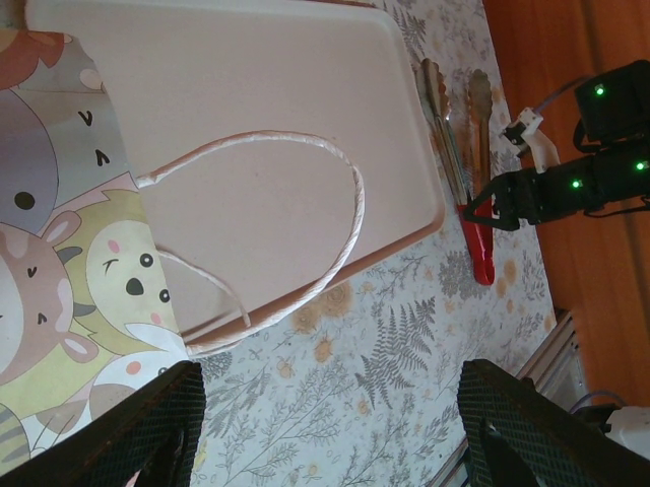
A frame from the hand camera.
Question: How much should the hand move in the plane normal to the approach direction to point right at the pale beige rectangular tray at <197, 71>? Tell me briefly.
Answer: Shift it 10.8 centimeters left and 5.5 centimeters up.

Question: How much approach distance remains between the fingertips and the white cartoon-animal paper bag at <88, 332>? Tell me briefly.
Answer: 4.3 centimeters ahead.

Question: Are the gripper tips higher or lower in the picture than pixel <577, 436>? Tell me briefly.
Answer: The gripper tips are higher in the picture.

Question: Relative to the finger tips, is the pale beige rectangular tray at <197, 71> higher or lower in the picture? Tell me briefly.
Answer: The pale beige rectangular tray at <197, 71> is higher in the picture.

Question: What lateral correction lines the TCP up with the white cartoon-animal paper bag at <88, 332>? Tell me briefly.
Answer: It's 8.9 centimeters left.

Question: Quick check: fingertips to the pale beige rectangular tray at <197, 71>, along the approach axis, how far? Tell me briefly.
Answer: 27.4 centimeters ahead.

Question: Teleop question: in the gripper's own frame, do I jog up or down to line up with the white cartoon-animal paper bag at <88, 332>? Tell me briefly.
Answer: Move the gripper down.

